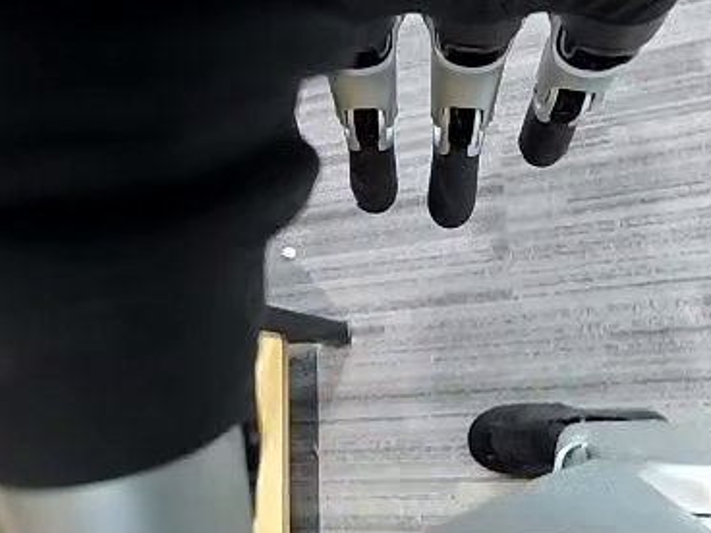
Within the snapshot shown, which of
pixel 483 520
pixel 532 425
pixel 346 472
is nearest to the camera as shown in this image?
pixel 483 520

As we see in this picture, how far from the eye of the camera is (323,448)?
615 mm

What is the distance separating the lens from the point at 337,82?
139 millimetres

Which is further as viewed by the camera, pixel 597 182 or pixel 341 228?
pixel 341 228

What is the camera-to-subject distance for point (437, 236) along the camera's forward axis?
594 mm

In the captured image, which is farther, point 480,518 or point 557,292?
point 557,292

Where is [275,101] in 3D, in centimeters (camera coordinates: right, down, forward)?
(-0.7, -1.5, 5.4)

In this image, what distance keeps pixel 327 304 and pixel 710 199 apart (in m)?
0.389

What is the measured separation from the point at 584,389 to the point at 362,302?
0.776ft

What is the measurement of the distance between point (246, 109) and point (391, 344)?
0.559 meters

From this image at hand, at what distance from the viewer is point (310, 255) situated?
65.2 centimetres

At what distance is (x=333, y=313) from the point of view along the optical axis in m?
0.631

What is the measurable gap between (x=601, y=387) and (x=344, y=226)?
0.307m

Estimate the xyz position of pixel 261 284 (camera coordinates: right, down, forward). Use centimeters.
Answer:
(-1.1, 0.2, 6.8)

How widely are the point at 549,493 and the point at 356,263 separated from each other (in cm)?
46.2

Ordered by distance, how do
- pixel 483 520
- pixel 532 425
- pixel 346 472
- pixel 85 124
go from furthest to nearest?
pixel 346 472 > pixel 532 425 > pixel 483 520 > pixel 85 124

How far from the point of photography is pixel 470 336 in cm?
56.6

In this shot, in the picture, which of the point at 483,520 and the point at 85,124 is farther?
the point at 483,520

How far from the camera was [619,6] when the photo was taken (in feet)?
0.258

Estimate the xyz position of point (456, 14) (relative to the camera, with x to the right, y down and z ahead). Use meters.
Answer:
(0.014, -0.034, 0.076)

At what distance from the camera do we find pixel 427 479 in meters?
0.567

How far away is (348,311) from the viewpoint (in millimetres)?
624

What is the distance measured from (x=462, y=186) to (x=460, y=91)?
4.5 cm
